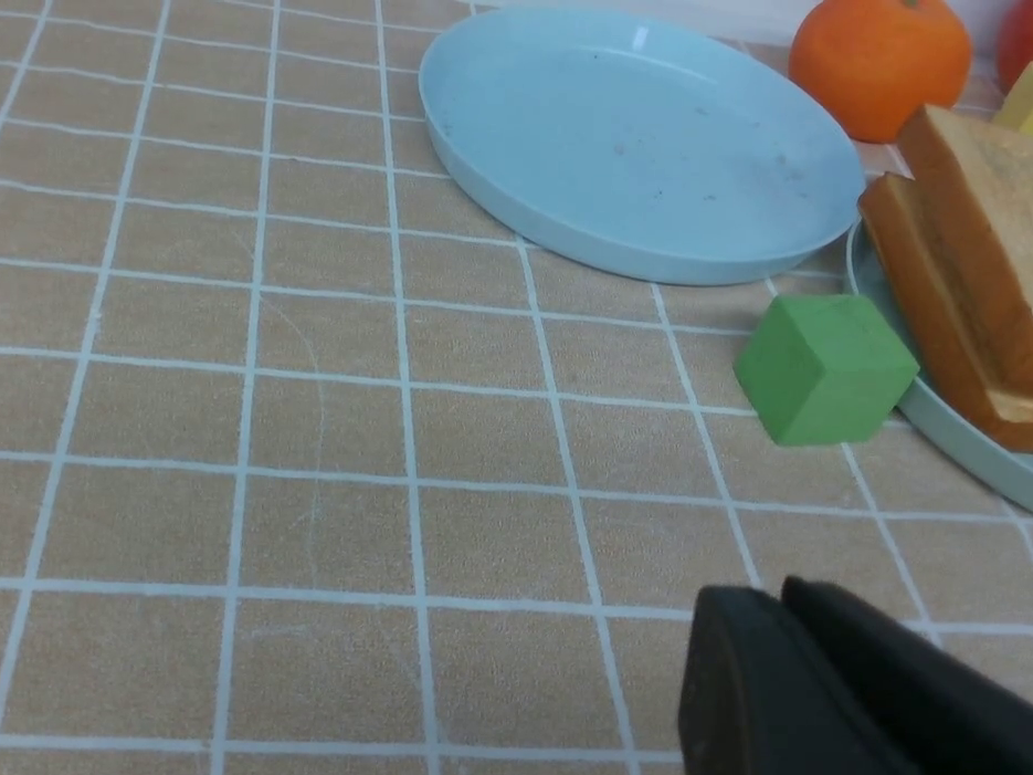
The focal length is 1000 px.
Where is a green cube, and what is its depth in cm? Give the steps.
Pixel: (823, 365)
Edges: (826, 295), (826, 443)
Size in pixels = 443 - 295 = 148 px
Physical size ≈ 4.6 cm
Distance = focal length · physical size / size in pixels = 1000 · 4.6 / 148 = 31.1 cm
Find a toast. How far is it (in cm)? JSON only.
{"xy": [1011, 233], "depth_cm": 31.8}
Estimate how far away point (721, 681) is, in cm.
10.4
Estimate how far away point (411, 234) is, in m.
0.36
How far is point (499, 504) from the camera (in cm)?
27.7
